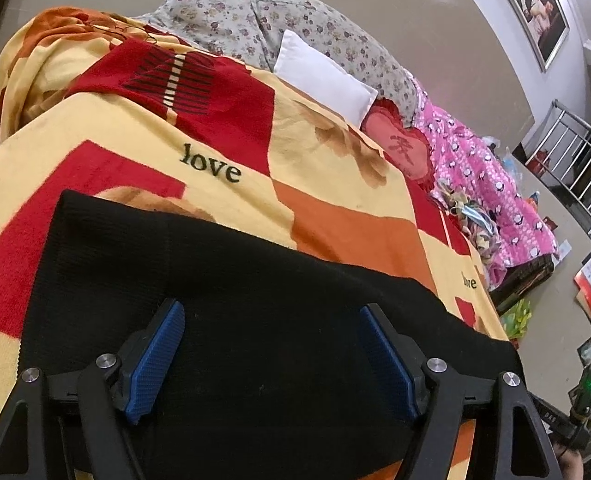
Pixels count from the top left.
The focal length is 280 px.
Looking at the spot at [250, 3] and the spot at [465, 60], what sits nearer the lens is the spot at [250, 3].
Of the spot at [502, 135] and the spot at [297, 144], the one sitting further away is the spot at [502, 135].
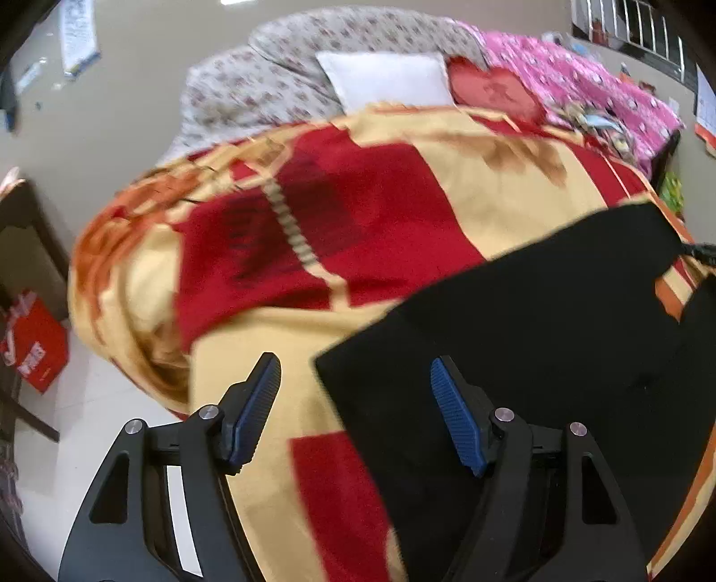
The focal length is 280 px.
Looking at the spot at [411, 93] and the spot at [136, 305], what sits nearer the lens is the spot at [136, 305].
Of the spot at [281, 256] and the spot at [328, 407], the one sitting further away is the spot at [281, 256].
